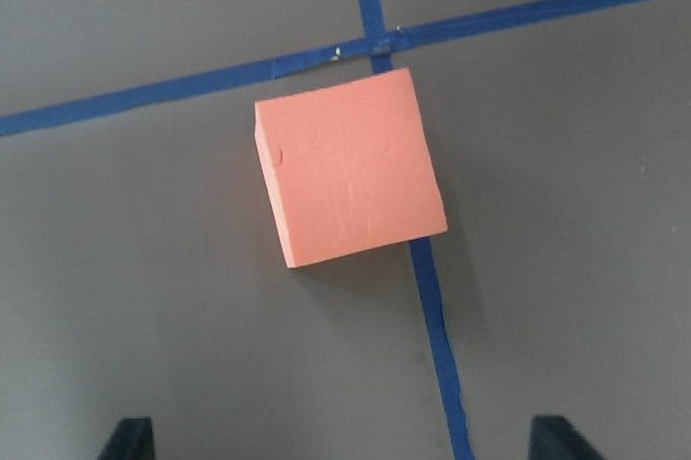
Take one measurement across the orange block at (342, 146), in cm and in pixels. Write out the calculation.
Real size ≈ 6.0 cm
Edge pixels: (329, 89), (367, 248)
Apparent size = √((367 − 329)² + (248 − 89)²) = 163 px
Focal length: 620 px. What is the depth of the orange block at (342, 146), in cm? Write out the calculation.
Depth = focal length × real size / apparent size = 620 × 6.0 / 163 = 22.8 cm
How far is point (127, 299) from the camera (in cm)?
27.7
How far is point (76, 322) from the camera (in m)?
0.275
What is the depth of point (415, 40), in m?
0.289
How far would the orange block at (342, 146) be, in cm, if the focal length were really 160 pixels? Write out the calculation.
Depth = focal length × real size / apparent size = 160 × 6.0 / 163 = 5.9 cm
